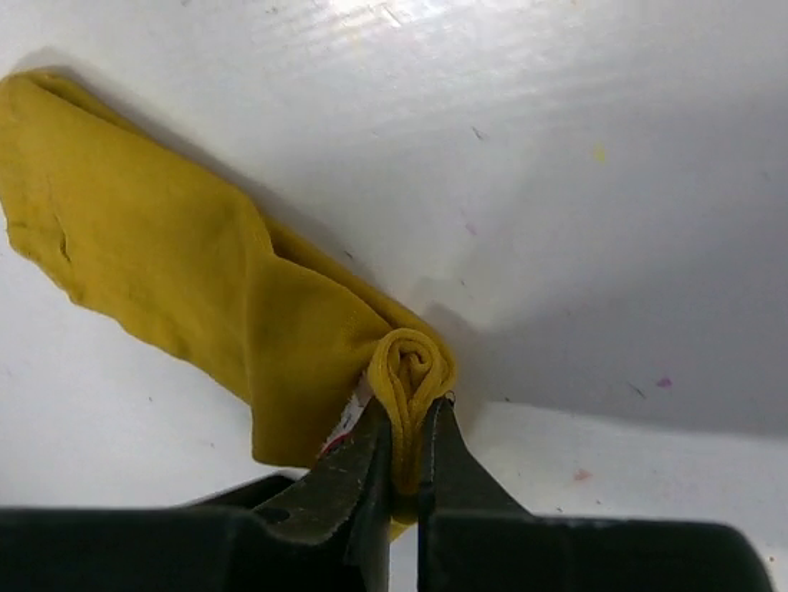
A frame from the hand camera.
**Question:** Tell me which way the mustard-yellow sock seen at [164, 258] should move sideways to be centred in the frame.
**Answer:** Right.

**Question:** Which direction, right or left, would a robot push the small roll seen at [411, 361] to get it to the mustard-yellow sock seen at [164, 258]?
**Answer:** Left.

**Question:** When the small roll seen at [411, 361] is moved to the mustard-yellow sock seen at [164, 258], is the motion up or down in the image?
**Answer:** Up.

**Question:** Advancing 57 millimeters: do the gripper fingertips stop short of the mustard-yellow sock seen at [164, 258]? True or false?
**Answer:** False.

